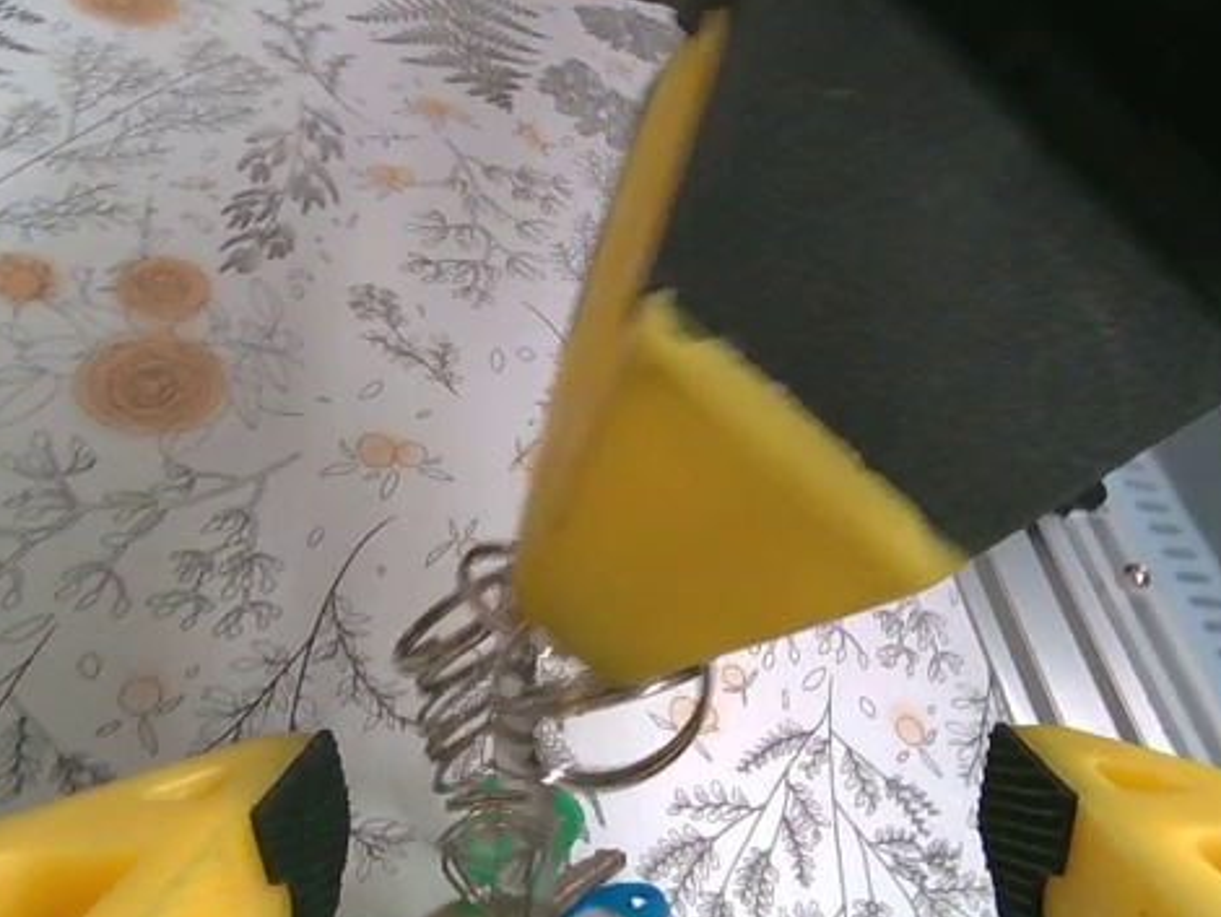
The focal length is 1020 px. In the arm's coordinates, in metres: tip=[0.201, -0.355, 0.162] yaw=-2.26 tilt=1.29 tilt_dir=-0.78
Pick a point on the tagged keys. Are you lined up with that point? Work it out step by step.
Tagged keys: at (622, 907)
Where the gripper would land, going straight down: below the picture
Offset right in the picture ≈ 0.036 m
Offset up in the picture ≈ 0.044 m
Picture right, in the arm's axes = (cos(yaw), sin(yaw)) = (cos(-2.26), sin(-2.26)) = (-0.636, -0.772)
Picture up, in the arm's axes = (-sin(yaw), cos(yaw)) = (0.772, -0.636)
Move = offset right · picture right + offset up · picture up = 0.036 · (-0.636, -0.772) + 0.044 · (0.772, -0.636) = (0.011, -0.056) m
Target = tip + move = (0.201, -0.355) + (0.011, -0.056) = (0.212, -0.411) m
Length of the move = √(0.011² + (-0.056)²) = 0.057 m
Lined up (within 0.02 m)? 0.057 ≥ 0.02, so no
